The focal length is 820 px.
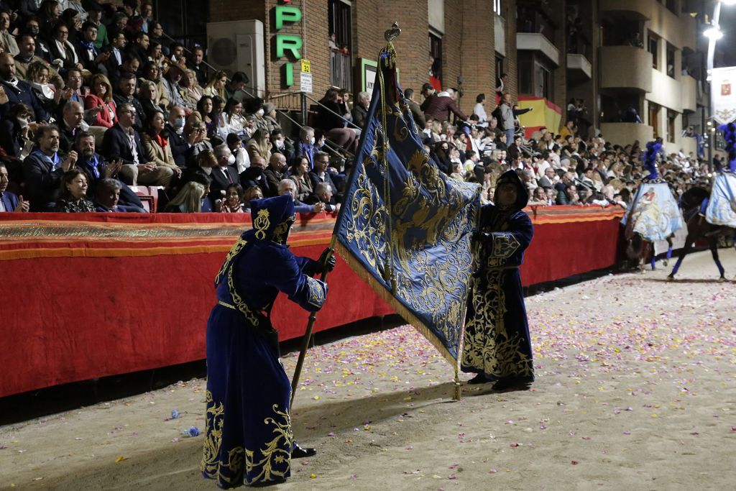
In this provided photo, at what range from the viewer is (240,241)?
4570mm

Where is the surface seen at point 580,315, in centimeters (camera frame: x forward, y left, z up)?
(1130, -292, -96)

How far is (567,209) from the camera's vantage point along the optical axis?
15.1 metres

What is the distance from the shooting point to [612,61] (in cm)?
3947

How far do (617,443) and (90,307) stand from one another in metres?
3.92

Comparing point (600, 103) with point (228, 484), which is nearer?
point (228, 484)

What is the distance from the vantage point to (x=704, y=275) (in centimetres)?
1625

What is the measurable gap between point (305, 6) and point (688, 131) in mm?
36619

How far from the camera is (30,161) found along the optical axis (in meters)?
7.44

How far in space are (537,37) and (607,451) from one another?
29.7 meters

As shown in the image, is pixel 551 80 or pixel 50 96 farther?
pixel 551 80

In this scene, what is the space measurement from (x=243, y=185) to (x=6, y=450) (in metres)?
5.45

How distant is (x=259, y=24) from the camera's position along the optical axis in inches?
664

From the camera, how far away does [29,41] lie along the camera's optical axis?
31.3 feet

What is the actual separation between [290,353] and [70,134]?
334 centimetres

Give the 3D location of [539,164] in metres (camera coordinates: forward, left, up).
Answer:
(20.58, -4.29, 2.03)

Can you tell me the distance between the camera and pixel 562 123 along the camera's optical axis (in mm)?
35438

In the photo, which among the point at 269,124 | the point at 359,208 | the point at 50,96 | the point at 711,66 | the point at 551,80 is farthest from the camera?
the point at 551,80

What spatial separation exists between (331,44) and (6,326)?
14468 millimetres

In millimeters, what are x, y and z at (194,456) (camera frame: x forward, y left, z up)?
(5156, 1088, -1320)

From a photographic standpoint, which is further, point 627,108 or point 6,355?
point 627,108

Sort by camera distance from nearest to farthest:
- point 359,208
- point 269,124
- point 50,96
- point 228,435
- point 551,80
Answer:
point 228,435
point 359,208
point 50,96
point 269,124
point 551,80

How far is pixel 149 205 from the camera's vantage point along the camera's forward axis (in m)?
8.85
